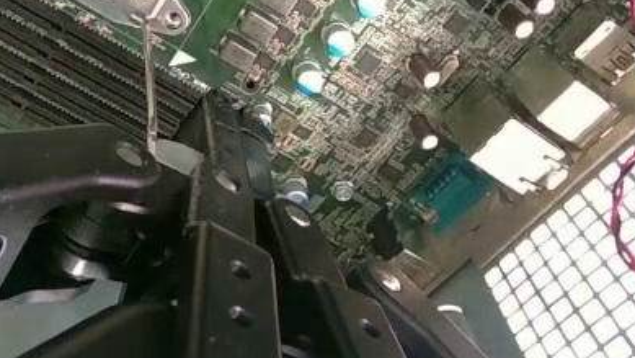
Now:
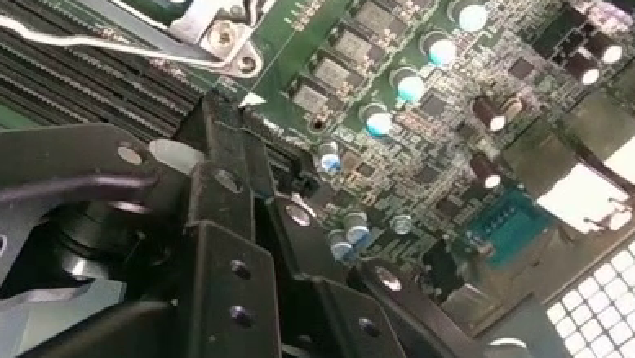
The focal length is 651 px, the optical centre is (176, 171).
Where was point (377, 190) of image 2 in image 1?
[316, 154]
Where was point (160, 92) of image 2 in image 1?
[87, 50]
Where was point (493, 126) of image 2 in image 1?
[427, 83]
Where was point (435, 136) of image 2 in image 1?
[371, 96]
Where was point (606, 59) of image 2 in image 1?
[539, 10]
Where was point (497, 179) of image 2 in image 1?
[434, 139]
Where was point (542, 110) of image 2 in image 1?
[481, 68]
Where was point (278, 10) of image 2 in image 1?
out of view
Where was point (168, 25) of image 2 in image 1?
out of view
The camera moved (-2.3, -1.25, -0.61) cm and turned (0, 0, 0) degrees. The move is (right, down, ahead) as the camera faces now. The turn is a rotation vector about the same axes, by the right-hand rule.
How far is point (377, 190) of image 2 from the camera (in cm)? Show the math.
Match in image 1: (316, 154)
Lens distortion: small
Corrected for the turn = (316, 154) rotated by (0, 0, 0) degrees = (316, 154)
Shift in x = 316 - 377 = -61 px
Pixels from centre = 316 - 176 = 140 px
Depth = (focal length · move right - pixels from centre · move ahead) / shift = (651 · (-2.3) - 140 · (-0.61)) / (-61) = (-1497.3 - (-85.4)) / (-61) = -1411.9 / (-61) = 23.1 cm
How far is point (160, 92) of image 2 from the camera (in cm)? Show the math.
Match in image 1: (87, 50)
Lens distortion: small
Corrected for the turn = (87, 50) rotated by (0, 0, 0) degrees = (87, 50)
Shift in x = 87 - 160 = -73 px
Pixels from centre = 87 - 176 = -89 px
Depth = (focal length · move right - pixels from centre · move ahead) / shift = (651 · (-2.3) - (-89) · (-0.61)) / (-73) = (-1497.3 - 54.29) / (-73) = -1551.59 / (-73) = 21.3 cm
